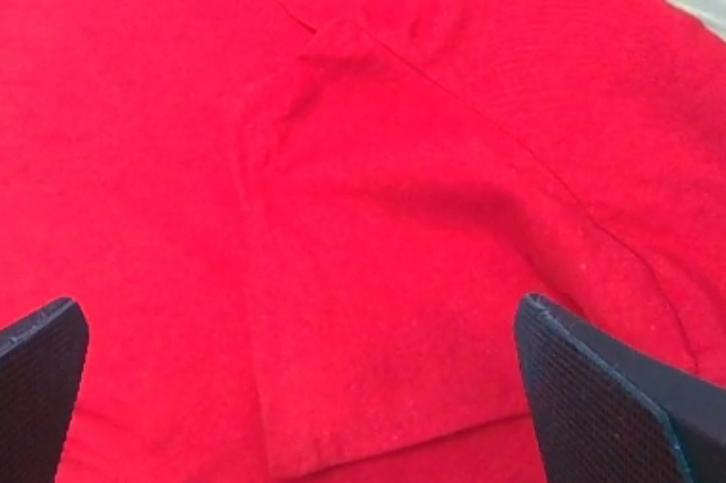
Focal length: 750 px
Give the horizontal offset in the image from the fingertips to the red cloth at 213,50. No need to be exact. left by 5 centimetres
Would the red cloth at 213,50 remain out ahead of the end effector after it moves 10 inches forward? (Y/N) N
